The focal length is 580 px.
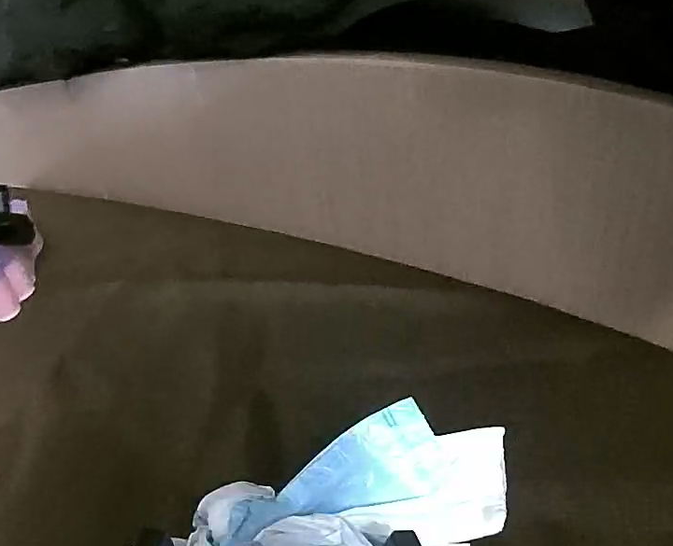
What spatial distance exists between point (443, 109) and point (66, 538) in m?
0.20

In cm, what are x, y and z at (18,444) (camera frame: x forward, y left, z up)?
(19.5, 12.6, -6.4)

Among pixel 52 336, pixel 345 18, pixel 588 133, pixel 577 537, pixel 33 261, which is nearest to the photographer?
pixel 577 537

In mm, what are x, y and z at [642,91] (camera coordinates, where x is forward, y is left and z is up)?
(162, -99, 63)

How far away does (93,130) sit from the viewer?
36.5 cm

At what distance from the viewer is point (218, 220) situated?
33.1 cm

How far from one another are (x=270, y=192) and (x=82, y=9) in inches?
5.84

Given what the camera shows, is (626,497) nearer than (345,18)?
Yes

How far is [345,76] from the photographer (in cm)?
23.0

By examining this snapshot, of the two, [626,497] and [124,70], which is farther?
[124,70]

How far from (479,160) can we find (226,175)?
14.7cm

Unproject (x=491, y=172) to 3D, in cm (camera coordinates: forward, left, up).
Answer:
(21.2, -5.8, 4.0)

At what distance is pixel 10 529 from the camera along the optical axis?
0.16 meters

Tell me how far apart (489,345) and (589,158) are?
78mm

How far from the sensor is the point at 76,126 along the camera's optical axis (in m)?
0.38

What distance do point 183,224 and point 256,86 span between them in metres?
0.10

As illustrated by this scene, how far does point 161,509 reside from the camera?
0.16 m

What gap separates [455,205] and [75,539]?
0.19m

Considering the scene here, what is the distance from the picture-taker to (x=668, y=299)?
7.34 inches

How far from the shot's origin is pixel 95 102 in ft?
1.13

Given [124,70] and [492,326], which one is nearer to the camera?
[492,326]

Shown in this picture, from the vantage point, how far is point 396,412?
14.2cm

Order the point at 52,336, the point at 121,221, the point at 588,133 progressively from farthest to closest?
the point at 121,221, the point at 52,336, the point at 588,133
